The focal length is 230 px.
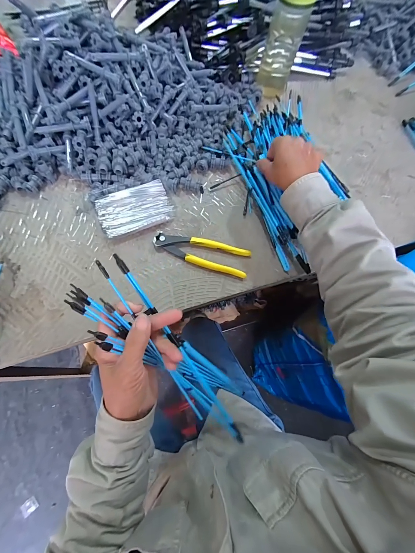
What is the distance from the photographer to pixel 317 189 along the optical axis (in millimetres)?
354

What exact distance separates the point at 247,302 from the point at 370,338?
773mm

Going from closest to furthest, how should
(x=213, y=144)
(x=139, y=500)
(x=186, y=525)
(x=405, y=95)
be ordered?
(x=186, y=525)
(x=139, y=500)
(x=213, y=144)
(x=405, y=95)

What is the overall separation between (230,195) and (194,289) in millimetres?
204

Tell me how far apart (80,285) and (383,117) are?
73.5cm

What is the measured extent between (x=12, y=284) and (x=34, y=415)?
87.3 centimetres

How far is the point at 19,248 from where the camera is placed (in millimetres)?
383

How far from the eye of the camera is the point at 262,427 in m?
0.45

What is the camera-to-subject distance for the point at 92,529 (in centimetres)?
21.0

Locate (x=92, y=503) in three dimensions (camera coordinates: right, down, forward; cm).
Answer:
(-11.8, 23.4, 21.0)

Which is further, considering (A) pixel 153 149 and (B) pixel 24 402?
(B) pixel 24 402

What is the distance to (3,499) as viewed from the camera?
0.75m

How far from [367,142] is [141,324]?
0.63 m

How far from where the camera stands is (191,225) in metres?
0.44

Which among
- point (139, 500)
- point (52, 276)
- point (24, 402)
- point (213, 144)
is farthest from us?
point (24, 402)

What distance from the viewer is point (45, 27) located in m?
0.41

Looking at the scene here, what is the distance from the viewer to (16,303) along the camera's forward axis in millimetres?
344

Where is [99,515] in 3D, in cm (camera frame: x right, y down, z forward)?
(-11.0, 24.3, 20.6)

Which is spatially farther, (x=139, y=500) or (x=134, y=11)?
(x=134, y=11)

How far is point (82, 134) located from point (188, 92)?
220mm

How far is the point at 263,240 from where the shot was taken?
0.44m

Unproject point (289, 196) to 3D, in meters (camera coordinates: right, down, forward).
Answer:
(0.119, -0.114, 0.372)

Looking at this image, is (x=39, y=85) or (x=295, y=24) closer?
(x=39, y=85)
